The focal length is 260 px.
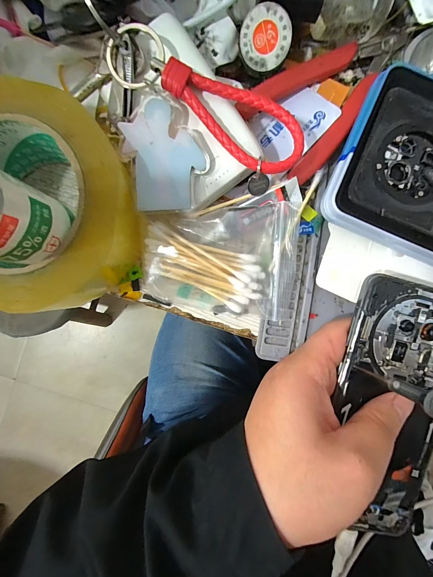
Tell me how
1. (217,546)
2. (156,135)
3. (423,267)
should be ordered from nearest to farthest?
(217,546), (156,135), (423,267)

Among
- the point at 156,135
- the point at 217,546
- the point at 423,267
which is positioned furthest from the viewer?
the point at 423,267

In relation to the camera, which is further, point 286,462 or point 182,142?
point 182,142

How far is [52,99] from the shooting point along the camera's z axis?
0.442ft

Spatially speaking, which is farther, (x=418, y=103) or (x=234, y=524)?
(x=418, y=103)

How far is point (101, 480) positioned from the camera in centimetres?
17.2

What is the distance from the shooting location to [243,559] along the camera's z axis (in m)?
0.115

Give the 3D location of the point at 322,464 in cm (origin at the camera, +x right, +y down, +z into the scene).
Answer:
(4.9, 8.1, 11.7)

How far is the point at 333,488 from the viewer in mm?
112

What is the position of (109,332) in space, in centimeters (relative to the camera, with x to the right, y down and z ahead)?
(-37.0, 15.3, 88.7)

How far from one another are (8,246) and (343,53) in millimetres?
221

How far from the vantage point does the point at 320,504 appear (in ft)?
0.365

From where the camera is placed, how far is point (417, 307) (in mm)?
151

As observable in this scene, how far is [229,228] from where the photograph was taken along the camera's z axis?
17.0 cm

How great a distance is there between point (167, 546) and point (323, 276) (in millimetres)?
166

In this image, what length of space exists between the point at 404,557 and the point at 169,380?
0.306 m

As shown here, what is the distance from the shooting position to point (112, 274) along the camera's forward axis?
0.177 metres

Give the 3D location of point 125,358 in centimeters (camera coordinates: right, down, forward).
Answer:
(-31.5, 24.4, 89.0)

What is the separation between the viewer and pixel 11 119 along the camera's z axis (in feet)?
0.451

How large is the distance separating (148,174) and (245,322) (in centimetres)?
11.4

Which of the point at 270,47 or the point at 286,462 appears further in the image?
the point at 270,47

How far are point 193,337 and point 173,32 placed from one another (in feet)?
1.143

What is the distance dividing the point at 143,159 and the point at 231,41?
0.311 ft
